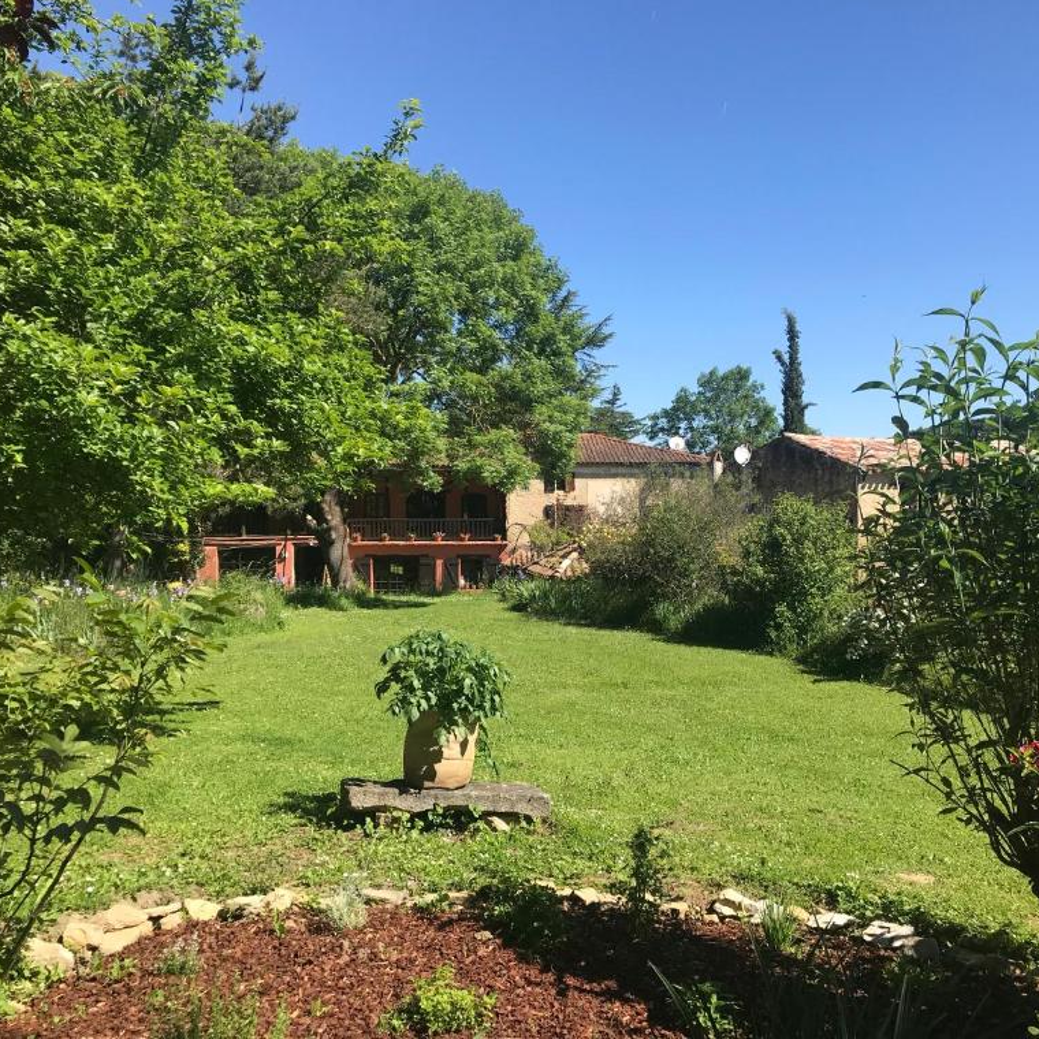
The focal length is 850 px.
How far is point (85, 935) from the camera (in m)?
3.474
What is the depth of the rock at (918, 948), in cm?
348.6
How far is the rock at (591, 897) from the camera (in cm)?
397.3
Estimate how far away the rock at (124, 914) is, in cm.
374.2
